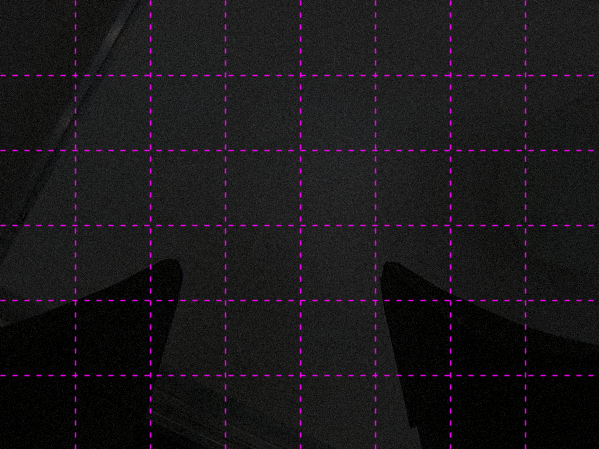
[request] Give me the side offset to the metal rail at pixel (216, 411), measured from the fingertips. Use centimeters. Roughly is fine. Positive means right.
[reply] -7
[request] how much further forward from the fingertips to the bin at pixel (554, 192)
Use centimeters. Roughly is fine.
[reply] 14
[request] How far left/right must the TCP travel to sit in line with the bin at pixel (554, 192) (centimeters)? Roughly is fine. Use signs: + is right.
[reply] +22
